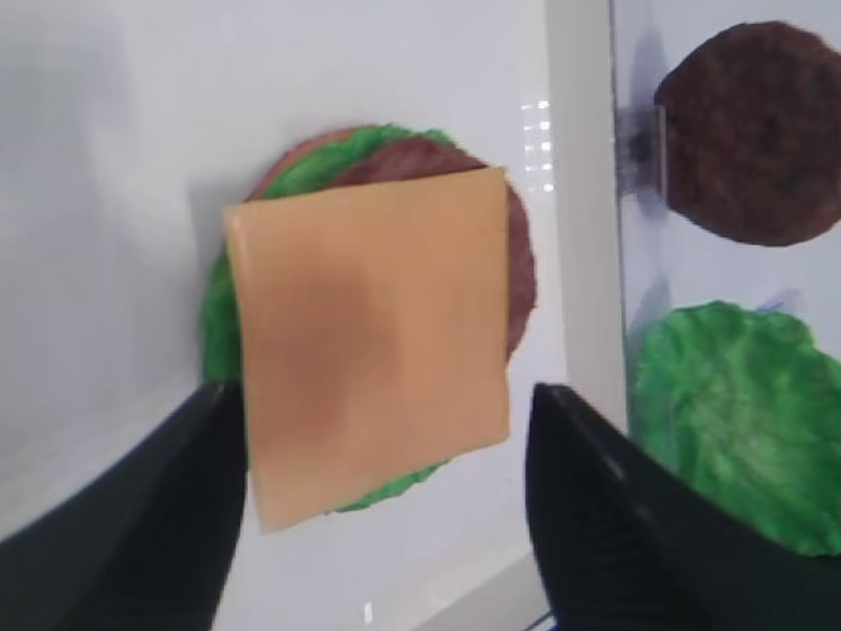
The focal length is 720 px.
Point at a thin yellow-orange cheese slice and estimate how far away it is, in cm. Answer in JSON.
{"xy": [373, 284], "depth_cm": 19.3}
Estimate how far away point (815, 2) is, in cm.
40.1
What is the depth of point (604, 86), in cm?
27.7
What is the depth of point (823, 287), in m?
0.45
